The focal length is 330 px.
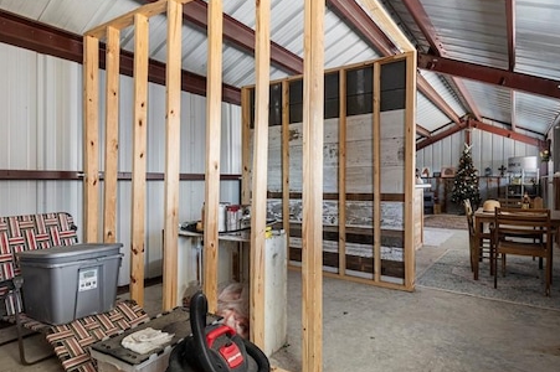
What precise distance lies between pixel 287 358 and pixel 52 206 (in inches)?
97.6

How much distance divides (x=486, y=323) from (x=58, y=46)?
4353 mm

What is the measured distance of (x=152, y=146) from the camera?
394 centimetres

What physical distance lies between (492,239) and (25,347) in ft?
14.2

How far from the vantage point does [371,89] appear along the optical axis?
366 cm

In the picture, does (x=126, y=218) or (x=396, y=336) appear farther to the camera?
(x=126, y=218)

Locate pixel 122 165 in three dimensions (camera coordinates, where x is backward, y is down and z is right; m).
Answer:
(-3.67, -0.23, -1.62)

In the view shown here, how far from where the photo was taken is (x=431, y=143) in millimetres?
12498

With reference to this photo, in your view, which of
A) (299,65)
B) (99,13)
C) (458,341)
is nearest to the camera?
(458,341)

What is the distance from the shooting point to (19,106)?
2.99 meters

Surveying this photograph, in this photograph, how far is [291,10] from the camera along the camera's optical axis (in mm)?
3486

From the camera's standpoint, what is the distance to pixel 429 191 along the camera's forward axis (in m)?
11.2

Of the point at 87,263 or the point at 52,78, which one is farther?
the point at 52,78

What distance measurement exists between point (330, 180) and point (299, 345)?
6.84 feet

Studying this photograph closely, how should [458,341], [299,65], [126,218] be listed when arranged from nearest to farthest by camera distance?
1. [458,341]
2. [126,218]
3. [299,65]

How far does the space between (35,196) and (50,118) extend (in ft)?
2.28

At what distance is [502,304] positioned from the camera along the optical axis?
2.93m

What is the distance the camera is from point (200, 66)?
4159 mm

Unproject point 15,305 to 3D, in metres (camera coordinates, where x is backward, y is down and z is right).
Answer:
(-2.43, 0.77, -1.70)

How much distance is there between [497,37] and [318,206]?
10.5 ft

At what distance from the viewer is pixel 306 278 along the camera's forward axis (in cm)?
185

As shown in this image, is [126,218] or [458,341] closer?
[458,341]

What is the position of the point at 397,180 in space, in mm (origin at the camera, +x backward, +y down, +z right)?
(-3526, -66, 1310)
